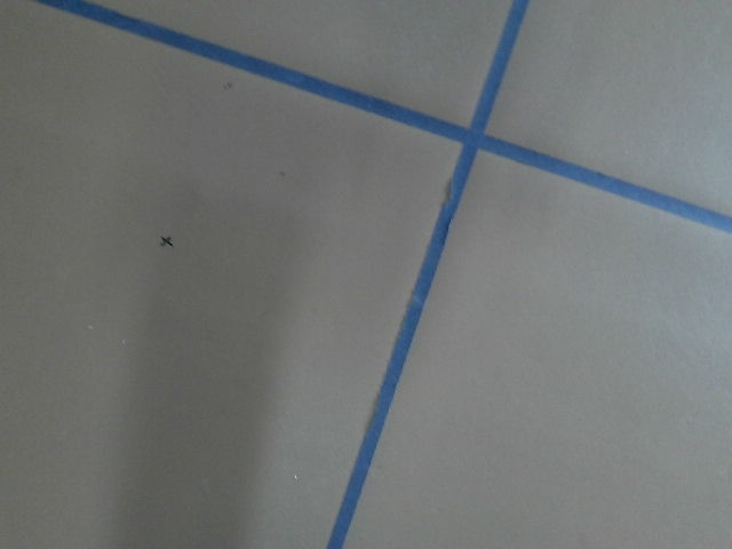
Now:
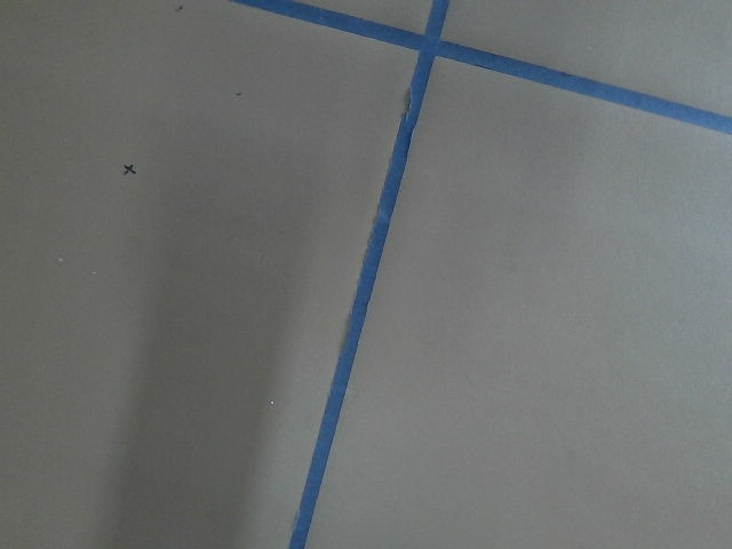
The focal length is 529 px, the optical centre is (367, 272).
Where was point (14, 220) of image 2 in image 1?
[47, 283]
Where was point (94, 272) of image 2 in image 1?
[126, 340]
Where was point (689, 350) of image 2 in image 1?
[699, 444]
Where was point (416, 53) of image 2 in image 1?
[460, 145]
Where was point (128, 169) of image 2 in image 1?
[165, 241]
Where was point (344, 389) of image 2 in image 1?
[368, 467]
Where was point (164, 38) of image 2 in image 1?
[211, 113]
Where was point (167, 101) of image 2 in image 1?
[211, 175]
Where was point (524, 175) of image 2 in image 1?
[556, 269]
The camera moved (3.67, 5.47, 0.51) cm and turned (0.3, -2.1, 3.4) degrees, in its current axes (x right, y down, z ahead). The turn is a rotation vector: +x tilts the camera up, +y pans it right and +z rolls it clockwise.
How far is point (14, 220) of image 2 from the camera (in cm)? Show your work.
Same point in image 1: (47, 283)
Lens distortion: small
Corrected for the turn = (47, 283) rotated by (-0.3, 2.1, -3.4) degrees = (74, 304)
Disparity in y = 304 - 220 = 84 px
Pixels from centre = 304 - 272 = 32 px
Depth = (focal length · move down - pixels from centre · move ahead) / disparity = (529 · 5.47 - 32 · 0.51) / 84 = (2893.63 - 16.32) / 84 = 2877.31 / 84 = 34.3 cm
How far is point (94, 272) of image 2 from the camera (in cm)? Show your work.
Same point in image 1: (126, 340)
Lens distortion: small
Corrected for the turn = (126, 340) rotated by (-0.3, 2.1, -3.4) degrees = (153, 355)
Disparity in y = 355 - 272 = 83 px
Pixels from centre = 355 - 272 = 83 px
Depth = (focal length · move down - pixels from centre · move ahead) / disparity = (529 · 5.47 - 83 · 0.51) / 83 = (2893.63 - 42.33) / 83 = 2851.3 / 83 = 34.4 cm
